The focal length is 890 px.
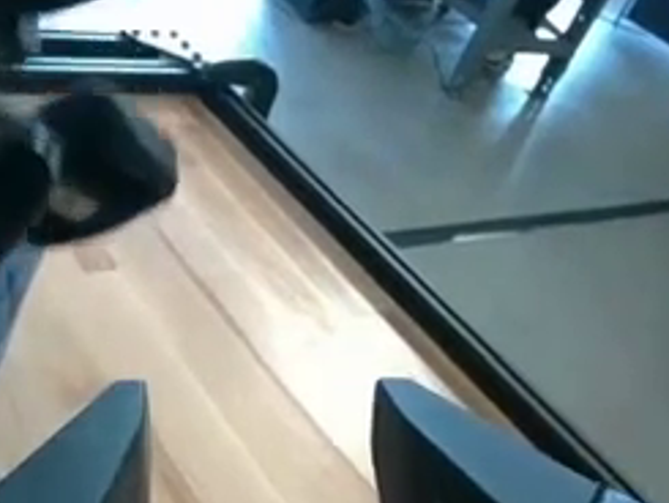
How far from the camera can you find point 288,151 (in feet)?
2.313

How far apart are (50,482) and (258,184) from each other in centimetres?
60.1

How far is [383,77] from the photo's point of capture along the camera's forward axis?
3352 millimetres

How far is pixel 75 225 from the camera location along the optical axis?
266mm

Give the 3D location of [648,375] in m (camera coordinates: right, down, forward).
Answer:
(0.807, 0.327, 2.472)

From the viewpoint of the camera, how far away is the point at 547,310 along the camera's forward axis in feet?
8.262

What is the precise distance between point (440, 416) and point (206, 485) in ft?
1.148

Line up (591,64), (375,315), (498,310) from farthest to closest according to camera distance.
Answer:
1. (591,64)
2. (498,310)
3. (375,315)

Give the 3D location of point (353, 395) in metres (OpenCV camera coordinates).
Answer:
(0.009, 0.083, 0.523)

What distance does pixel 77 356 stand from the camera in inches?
17.90

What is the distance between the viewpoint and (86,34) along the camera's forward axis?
0.723 metres

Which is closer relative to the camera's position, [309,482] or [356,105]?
[309,482]

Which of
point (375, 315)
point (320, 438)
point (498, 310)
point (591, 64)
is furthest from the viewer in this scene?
point (591, 64)

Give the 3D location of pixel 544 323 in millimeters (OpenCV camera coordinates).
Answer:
(540, 192, 2454)

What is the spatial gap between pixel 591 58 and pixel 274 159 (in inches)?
161.33

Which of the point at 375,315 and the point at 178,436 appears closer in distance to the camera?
the point at 178,436

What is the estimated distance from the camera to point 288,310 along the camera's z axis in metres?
0.562

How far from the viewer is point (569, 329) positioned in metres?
2.488

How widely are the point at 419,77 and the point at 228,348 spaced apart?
308.4 cm

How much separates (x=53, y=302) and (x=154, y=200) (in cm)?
24.2

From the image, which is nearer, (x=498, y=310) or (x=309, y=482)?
(x=309, y=482)

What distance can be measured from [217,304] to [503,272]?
2115mm

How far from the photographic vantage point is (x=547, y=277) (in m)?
2.655
